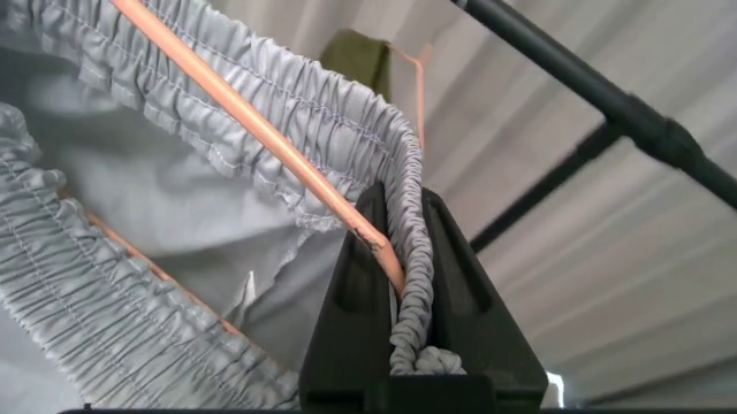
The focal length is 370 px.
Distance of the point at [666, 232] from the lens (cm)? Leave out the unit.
103.9
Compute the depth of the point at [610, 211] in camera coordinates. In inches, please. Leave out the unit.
42.4
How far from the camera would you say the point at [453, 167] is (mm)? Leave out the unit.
1204
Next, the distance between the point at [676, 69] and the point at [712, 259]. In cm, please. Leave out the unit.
56.6
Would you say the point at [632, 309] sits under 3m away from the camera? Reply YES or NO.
YES
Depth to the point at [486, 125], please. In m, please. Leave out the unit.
1.079
